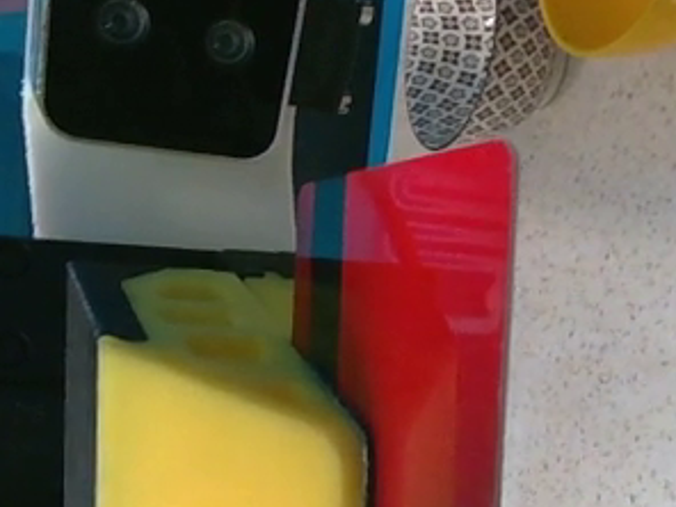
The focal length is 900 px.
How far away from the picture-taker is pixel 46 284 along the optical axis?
0.162 meters

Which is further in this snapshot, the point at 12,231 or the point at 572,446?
the point at 12,231

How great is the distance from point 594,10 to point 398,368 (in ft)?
1.098

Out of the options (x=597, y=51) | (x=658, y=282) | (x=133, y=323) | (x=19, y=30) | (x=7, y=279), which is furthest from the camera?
(x=19, y=30)

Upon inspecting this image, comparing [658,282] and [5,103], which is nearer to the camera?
[658,282]

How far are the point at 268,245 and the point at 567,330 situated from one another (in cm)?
31.9

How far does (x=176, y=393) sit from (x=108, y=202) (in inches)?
2.87

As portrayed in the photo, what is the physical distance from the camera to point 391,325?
0.316ft

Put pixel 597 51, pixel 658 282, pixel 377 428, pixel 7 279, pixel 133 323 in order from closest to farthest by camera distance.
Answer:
pixel 377 428
pixel 133 323
pixel 7 279
pixel 597 51
pixel 658 282

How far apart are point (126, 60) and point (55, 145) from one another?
19 mm

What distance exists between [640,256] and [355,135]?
0.446 m

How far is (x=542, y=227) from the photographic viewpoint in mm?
500

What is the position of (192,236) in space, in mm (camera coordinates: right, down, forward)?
(-26, -3, 175)

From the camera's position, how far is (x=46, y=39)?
162mm

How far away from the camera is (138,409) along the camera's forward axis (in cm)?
10.9

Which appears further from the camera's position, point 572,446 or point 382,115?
point 382,115

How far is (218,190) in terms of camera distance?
0.177 m

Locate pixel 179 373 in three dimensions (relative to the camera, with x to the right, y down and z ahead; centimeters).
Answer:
(-1.8, 1.4, 10.8)

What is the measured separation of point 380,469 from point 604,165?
14.92 inches

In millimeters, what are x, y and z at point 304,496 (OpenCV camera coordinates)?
(-4, 27, 99)

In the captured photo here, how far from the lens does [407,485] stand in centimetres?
9.2

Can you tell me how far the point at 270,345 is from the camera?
0.120 m

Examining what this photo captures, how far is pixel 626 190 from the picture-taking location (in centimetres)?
42.5
